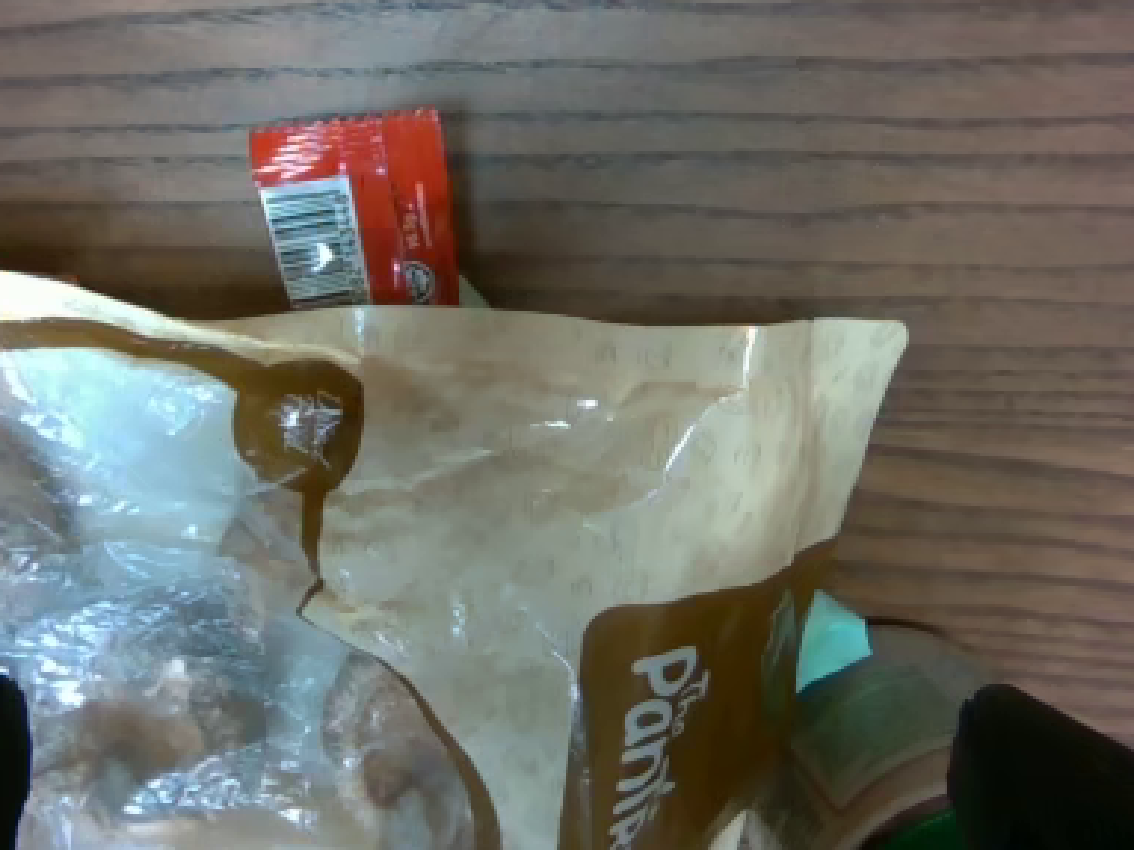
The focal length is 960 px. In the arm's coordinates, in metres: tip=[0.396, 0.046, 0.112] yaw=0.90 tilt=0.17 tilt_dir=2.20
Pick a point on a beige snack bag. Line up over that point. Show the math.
Beige snack bag: at (377, 561)
Where the gripper would land: (483, 516)
Error right in the picture ≈ -0.017 m
Error up in the picture ≈ -0.009 m
Picture right, in the arm's axes = (cos(yaw), sin(yaw)) = (cos(0.90), sin(0.90)) = (0.622, 0.783)
Picture up, in the arm's axes = (-sin(yaw), cos(yaw)) = (-0.783, 0.622)
Move = error right × picture right + error up × picture up = -0.017 × (0.622, 0.783) + (-0.009) × (-0.783, 0.622) = (-0.004, -0.019) m
Goal = tip + move = (0.396, 0.046) + (-0.004, -0.019) = (0.392, 0.027) m
Length of the move = √((-0.004)² + (-0.019)²) = 0.019 m
Lined up before the move (within 0.02 m)? 0.019 < 0.02, so yes
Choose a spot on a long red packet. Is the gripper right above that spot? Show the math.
Long red packet: at (350, 173)
Where the gripper would land: (483, 516)
Error right in the picture ≈ -0.022 m
Error up in the picture ≈ 0.050 m
Picture right, in the arm's axes = (cos(yaw), sin(yaw)) = (cos(0.90), sin(0.90)) = (0.622, 0.783)
Picture up, in the arm's axes = (-sin(yaw), cos(yaw)) = (-0.783, 0.622)
Move = error right × picture right + error up × picture up = -0.022 × (0.622, 0.783) + 0.050 × (-0.783, 0.622) = (-0.053, 0.014) m
Goal = tip + move = (0.396, 0.046) + (-0.053, 0.014) = (0.343, 0.060) m
Length of the move = √((-0.053)² + 0.014²) = 0.055 m
Lined up (within 0.02 m)? 0.055 ≥ 0.02, so no
